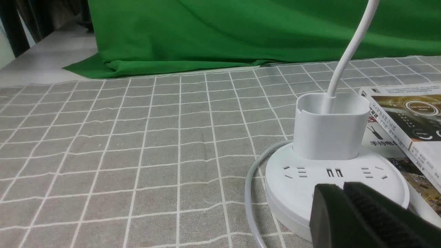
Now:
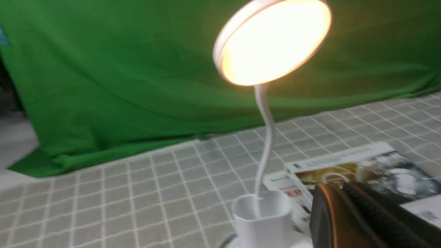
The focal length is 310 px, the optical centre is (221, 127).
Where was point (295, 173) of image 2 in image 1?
[372, 96]
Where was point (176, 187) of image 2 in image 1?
[228, 101]
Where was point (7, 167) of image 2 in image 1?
[63, 67]
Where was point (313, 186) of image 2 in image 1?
[393, 109]
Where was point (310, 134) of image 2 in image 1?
[392, 73]
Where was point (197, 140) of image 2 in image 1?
[257, 65]
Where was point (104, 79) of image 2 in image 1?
out of view
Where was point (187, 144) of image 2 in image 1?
[246, 68]
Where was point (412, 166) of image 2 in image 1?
out of view
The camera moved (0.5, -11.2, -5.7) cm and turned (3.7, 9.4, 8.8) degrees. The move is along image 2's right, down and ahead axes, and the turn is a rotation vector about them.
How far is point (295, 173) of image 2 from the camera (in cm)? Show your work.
Same point in image 1: (372, 96)
Lens distortion: small
With the camera's turn undone = (372, 96) rotated by (-3.7, -9.4, -8.8) degrees = (308, 100)
Disparity in y = 100 − 173 = -73 px
Pixels from centre = 100 − 127 = -27 px
Depth = (focal length × move down − pixels from centre × move ahead) / disparity = (310 × (-11.2) − (-27) × (-5.7)) / (-73) = (-3472 − 153.9) / (-73) = -3625.9 / (-73) = 49.7 cm
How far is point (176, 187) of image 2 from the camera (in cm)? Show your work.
Same point in image 1: (228, 101)
Lens distortion: small
With the camera's turn undone = (228, 101) rotated by (-3.7, -9.4, -8.8) degrees = (175, 124)
Disparity in y = 124 − 187 = -63 px
Pixels from centre = 124 − 127 = -3 px
Depth = (focal length × move down − pixels from centre × move ahead) / disparity = (310 × (-11.2) − (-3) × (-5.7)) / (-63) = (-3472 − 17.1) / (-63) = -3489.1 / (-63) = 55.4 cm
